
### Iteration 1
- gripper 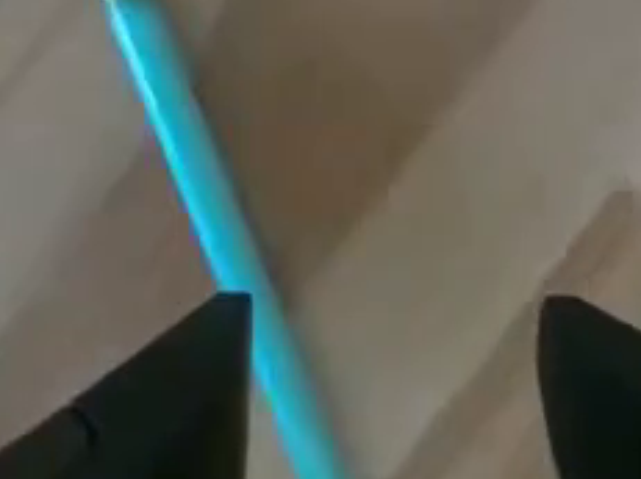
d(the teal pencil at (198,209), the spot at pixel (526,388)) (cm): 6
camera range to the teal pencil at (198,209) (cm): 14
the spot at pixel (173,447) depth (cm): 7

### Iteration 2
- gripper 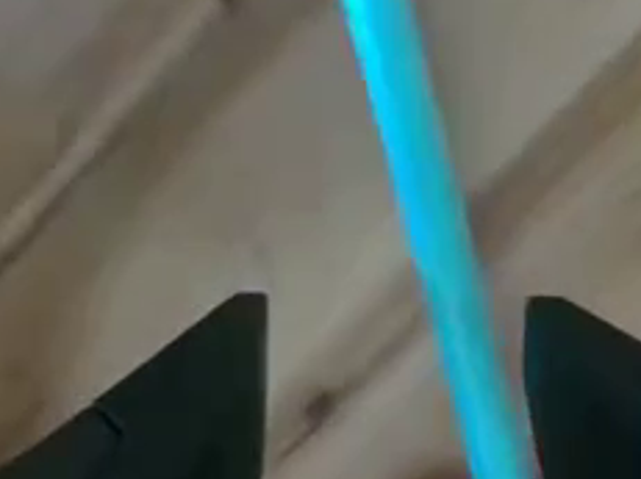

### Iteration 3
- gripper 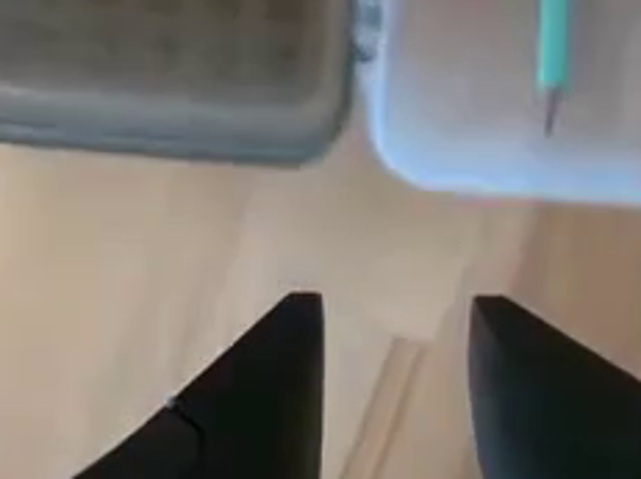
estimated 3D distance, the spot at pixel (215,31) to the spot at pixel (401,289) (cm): 9

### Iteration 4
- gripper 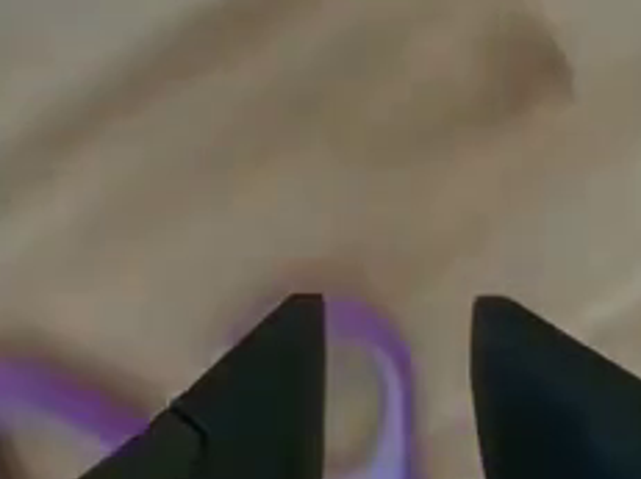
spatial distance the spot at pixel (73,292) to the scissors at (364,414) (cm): 6
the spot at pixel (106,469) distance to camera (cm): 7
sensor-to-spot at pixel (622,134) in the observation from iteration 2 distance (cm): 12

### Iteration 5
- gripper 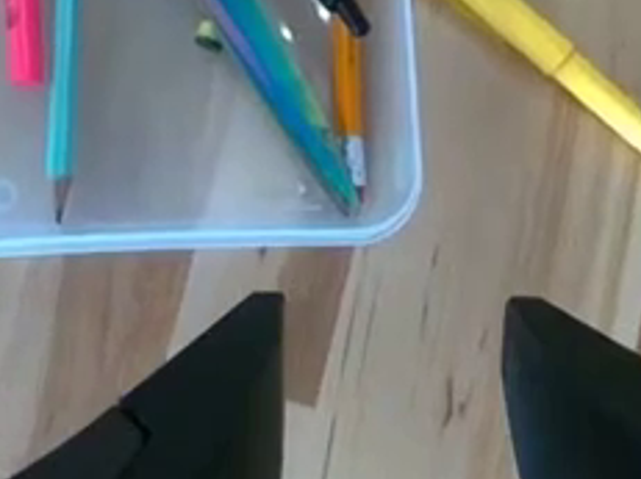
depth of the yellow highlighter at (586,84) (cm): 26
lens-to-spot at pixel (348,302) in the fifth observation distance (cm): 26
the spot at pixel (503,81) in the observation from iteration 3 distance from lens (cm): 23

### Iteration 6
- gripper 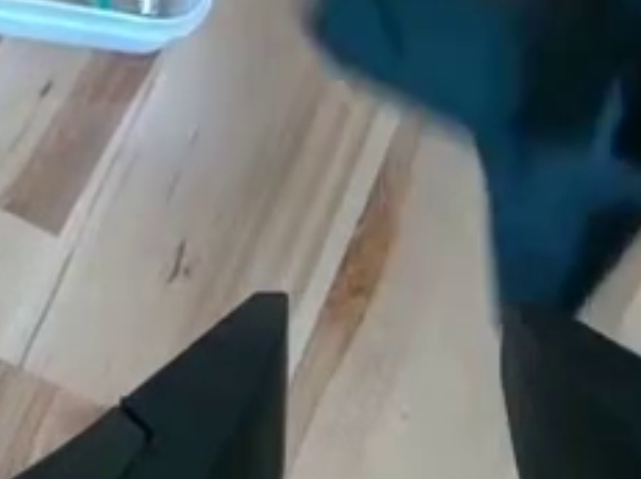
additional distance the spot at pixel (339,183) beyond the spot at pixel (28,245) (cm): 4
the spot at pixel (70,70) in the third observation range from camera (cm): 25
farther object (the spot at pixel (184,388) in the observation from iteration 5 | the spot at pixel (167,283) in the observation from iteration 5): spot at pixel (167,283) in the observation from iteration 5
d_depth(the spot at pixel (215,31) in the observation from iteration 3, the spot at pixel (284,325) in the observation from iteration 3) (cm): 14
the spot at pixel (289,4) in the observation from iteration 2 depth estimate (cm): 11
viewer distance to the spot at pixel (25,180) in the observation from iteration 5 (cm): 25
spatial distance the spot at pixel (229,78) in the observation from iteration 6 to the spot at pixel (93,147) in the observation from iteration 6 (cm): 5
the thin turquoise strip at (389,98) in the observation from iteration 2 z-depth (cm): 11
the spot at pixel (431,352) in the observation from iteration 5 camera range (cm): 26
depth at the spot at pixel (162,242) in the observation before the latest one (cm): 24
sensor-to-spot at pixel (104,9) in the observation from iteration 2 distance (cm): 11
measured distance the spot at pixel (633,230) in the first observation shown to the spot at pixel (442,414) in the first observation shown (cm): 4
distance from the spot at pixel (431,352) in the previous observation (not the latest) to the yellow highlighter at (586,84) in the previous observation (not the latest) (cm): 9
